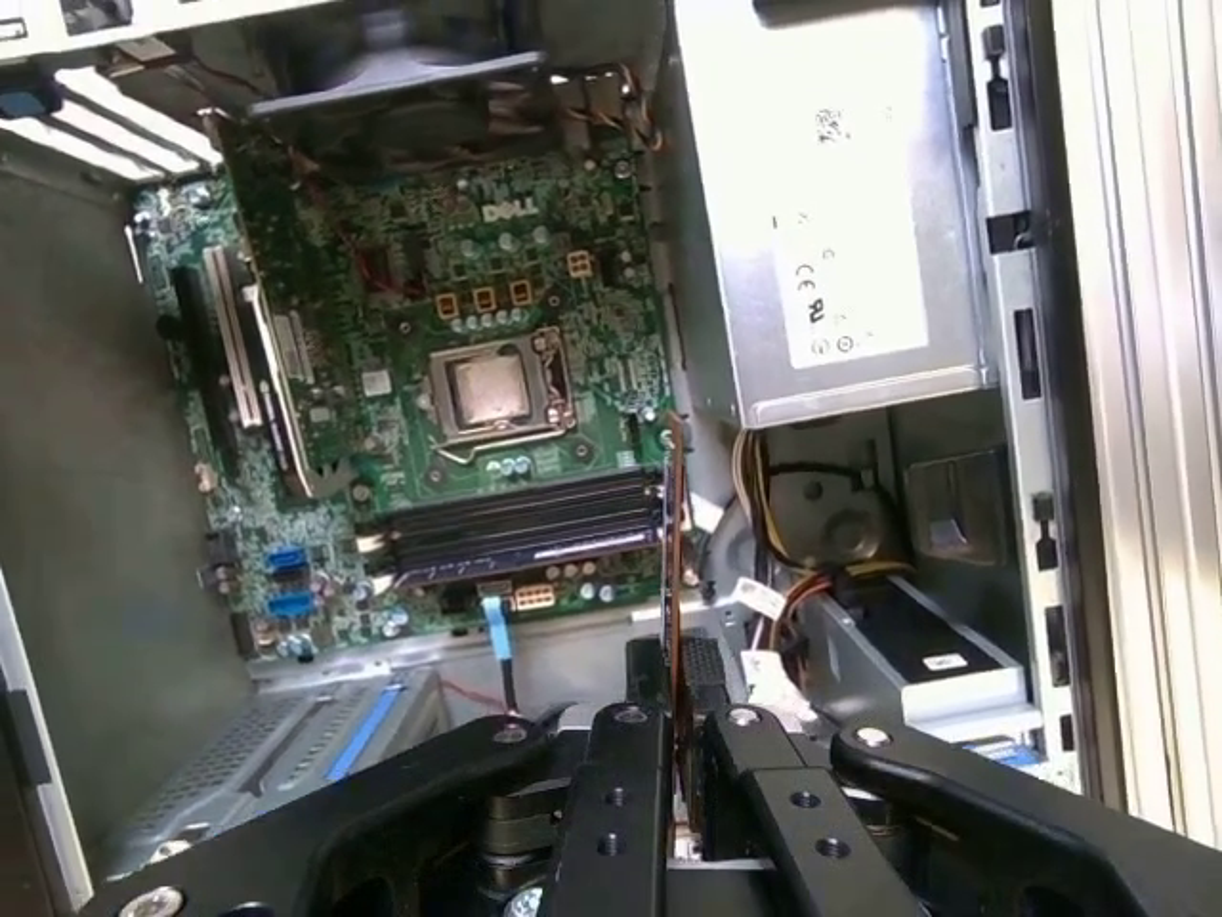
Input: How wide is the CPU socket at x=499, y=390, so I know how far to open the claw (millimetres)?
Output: around 47 millimetres
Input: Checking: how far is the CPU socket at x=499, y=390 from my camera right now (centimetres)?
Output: around 37.1 centimetres
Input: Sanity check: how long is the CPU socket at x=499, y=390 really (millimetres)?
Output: around 67 millimetres
